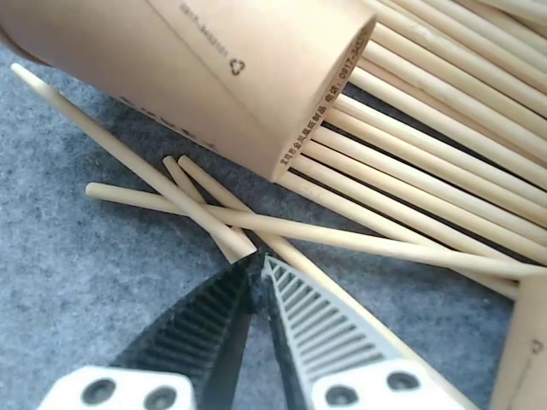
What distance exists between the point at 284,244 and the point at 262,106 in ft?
0.192

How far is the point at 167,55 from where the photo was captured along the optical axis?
9.1 cm

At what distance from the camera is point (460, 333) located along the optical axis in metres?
0.130

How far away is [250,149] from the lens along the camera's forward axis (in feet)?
0.322

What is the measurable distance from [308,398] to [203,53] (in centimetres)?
7.5

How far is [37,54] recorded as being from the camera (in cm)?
11.1

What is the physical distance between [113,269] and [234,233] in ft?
0.162

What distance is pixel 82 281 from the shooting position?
5.66 inches

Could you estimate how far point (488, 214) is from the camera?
0.128 meters

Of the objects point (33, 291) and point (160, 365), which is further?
point (33, 291)

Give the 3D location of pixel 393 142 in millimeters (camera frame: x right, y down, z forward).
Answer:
(42, -22, 134)

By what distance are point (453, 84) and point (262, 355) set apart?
0.372 ft

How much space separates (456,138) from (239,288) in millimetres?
88

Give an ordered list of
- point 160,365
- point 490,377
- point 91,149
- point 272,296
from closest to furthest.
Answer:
point 160,365, point 272,296, point 490,377, point 91,149

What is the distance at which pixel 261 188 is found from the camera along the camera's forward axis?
0.142 meters

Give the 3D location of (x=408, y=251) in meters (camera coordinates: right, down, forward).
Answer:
(0.044, 0.015, 0.125)

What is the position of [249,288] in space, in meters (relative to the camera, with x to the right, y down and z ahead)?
(-0.007, 0.025, 0.115)

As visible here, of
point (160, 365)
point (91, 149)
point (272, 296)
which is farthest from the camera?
point (91, 149)

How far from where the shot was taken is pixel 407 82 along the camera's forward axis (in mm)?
134

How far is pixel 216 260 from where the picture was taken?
140 mm

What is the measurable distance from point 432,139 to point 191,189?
8.6cm

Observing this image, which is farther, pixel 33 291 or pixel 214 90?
pixel 33 291

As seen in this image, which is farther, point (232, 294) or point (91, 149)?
point (91, 149)
